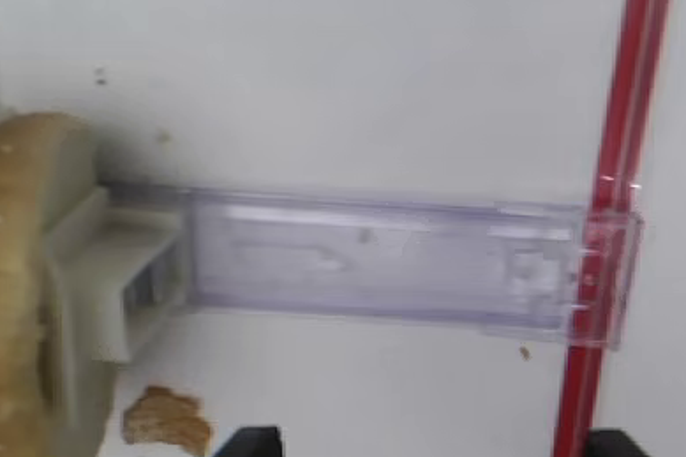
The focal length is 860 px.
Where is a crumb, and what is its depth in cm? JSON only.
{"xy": [166, 417], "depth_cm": 25.1}
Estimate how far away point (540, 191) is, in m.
0.220
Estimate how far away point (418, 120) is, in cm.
21.3
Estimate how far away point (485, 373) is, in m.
0.243
